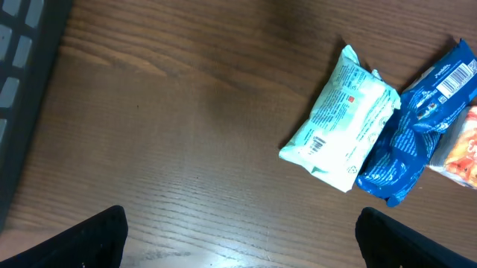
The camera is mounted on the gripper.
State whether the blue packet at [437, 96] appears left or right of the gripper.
right
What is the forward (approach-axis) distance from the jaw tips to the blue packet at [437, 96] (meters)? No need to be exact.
0.17
